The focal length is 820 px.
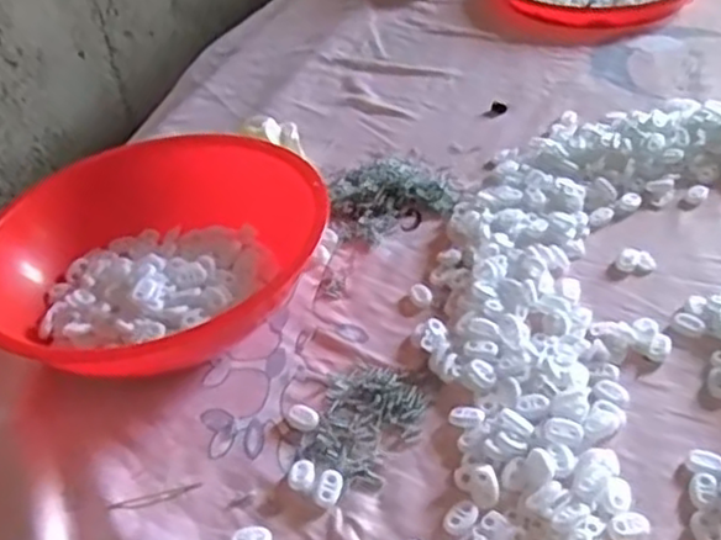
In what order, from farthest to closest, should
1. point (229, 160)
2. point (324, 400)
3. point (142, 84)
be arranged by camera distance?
point (142, 84), point (229, 160), point (324, 400)

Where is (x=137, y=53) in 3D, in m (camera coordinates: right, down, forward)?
(-0.306, -0.298, 1.139)

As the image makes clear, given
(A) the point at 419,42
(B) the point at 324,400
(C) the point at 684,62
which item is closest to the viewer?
(B) the point at 324,400

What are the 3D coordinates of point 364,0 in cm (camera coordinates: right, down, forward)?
(0.6, -34.4, 105.1)

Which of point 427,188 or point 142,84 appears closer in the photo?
point 427,188

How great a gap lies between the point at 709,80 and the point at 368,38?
373 millimetres

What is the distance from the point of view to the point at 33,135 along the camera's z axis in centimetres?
98.4

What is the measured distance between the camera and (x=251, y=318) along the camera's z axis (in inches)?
21.02

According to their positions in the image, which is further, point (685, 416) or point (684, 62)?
point (684, 62)

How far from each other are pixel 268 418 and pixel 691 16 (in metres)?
0.682

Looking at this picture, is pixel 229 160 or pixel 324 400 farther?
pixel 229 160

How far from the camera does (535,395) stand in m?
0.503

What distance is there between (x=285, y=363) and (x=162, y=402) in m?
0.086

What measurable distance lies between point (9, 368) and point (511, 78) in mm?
546

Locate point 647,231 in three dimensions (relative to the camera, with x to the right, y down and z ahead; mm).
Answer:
(220, -30, 626)

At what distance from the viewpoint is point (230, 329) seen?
525 mm

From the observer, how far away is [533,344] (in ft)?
1.757

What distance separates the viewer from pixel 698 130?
68.6cm

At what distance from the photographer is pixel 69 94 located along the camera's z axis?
1.022 m

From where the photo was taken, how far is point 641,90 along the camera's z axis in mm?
803

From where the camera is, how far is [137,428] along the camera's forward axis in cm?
53.6

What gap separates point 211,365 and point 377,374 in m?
0.116

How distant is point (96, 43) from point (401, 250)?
0.613 m
